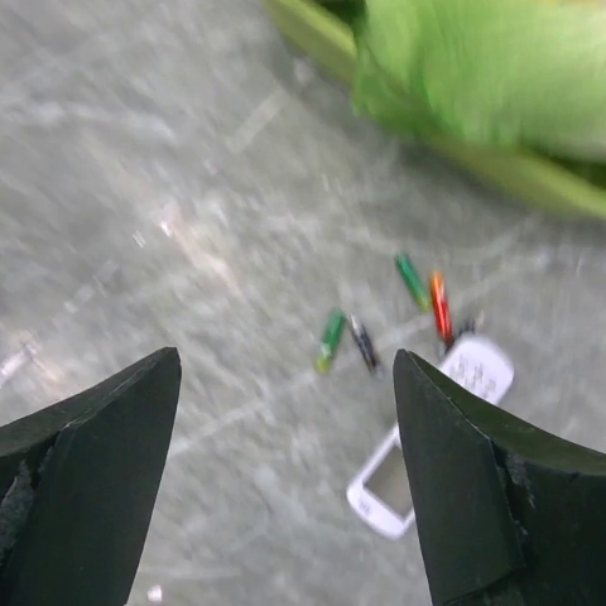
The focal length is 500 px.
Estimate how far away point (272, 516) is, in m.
0.334
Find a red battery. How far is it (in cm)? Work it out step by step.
Location: (437, 280)
Edges: (435, 271), (447, 345)
Span in pixels = sqrt((447 - 435)^2 + (345 - 271)^2) = 75 px
Real span ≈ 5.4 cm
Distance = focal length * real span / span in pixels = 500 * 5.4 / 75 = 36.0 cm
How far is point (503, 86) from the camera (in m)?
0.249
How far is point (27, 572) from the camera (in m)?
0.072
